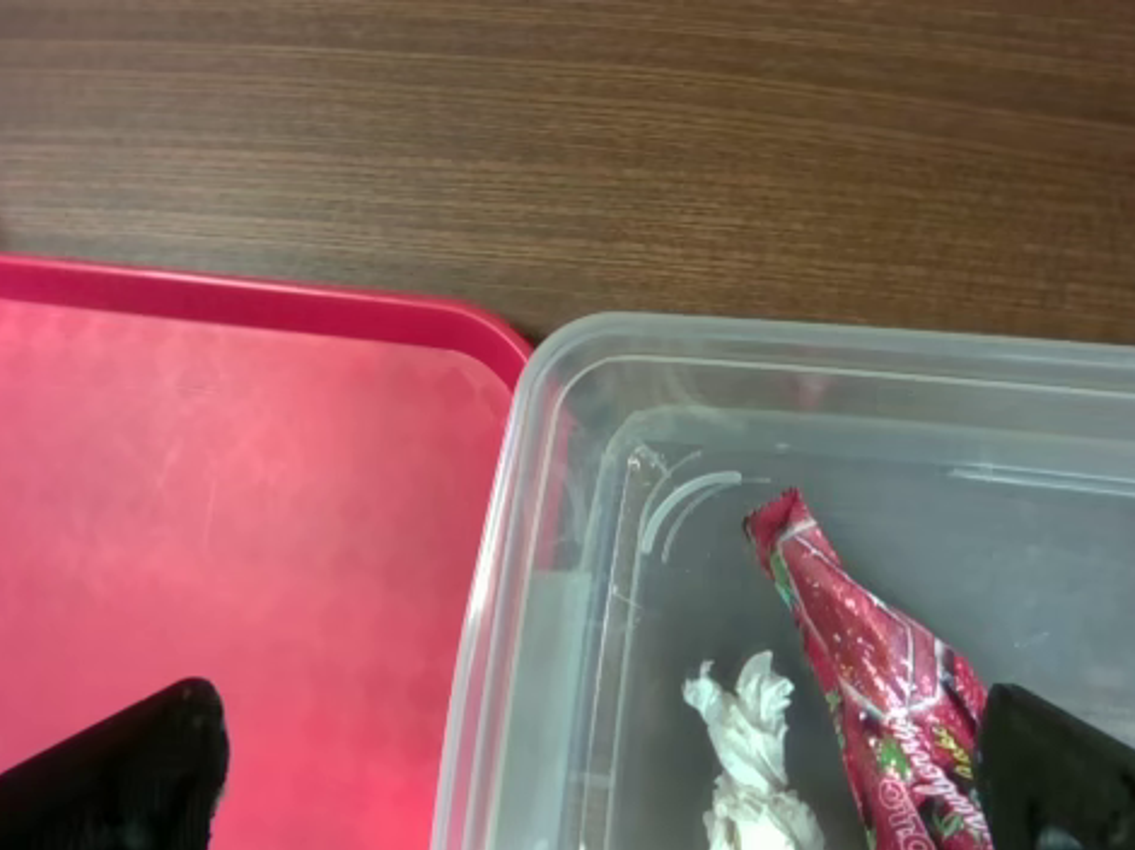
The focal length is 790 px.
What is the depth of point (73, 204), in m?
0.299
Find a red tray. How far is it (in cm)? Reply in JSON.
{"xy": [163, 460], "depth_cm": 27.5}
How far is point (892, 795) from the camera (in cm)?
20.4
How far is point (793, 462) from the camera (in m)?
0.242
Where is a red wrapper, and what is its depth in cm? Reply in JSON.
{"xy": [904, 689], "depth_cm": 21.3}
